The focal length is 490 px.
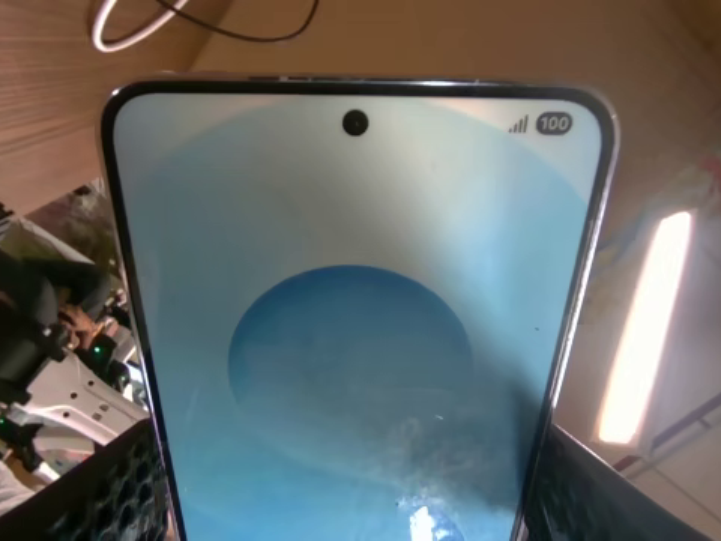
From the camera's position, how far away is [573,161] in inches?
2.75

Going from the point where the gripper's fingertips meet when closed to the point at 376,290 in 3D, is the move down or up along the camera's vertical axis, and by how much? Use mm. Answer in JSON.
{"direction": "up", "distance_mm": 31}

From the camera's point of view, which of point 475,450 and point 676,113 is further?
point 676,113

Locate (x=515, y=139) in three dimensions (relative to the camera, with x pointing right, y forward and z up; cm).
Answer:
(2.2, 6.9, 1.9)

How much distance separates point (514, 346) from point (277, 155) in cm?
4.9

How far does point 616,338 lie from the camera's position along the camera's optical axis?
2.187m

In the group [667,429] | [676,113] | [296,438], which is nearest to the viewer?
[296,438]

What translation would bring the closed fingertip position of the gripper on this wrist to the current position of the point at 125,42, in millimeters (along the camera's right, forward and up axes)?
(-260, 440, 289)

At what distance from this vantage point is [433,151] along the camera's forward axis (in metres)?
0.070

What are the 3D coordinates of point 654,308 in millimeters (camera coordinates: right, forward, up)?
(1184, 1983, -155)

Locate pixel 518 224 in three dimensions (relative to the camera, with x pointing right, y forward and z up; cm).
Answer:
(2.4, 7.3, 0.7)

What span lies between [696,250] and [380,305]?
104.98 inches

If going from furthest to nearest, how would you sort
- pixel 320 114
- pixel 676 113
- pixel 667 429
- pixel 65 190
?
pixel 667 429, pixel 676 113, pixel 65 190, pixel 320 114

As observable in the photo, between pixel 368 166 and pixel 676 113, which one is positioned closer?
pixel 368 166

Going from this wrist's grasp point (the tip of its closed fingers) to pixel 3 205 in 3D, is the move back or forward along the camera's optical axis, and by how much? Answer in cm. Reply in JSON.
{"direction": "forward", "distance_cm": 46.8}

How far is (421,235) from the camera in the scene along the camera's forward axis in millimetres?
75

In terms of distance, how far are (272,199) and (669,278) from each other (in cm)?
227.9

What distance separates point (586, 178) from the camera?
7.1 centimetres

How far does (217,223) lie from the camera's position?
0.074m

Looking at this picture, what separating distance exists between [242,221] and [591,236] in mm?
53

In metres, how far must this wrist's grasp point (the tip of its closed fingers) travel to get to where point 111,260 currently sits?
2.512

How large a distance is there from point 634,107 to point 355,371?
0.929 m

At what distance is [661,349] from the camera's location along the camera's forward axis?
1956mm

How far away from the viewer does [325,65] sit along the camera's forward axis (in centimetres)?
82.3

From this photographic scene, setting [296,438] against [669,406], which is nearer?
[296,438]

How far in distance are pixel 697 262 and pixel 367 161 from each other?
2.660m

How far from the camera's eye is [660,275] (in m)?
1.989
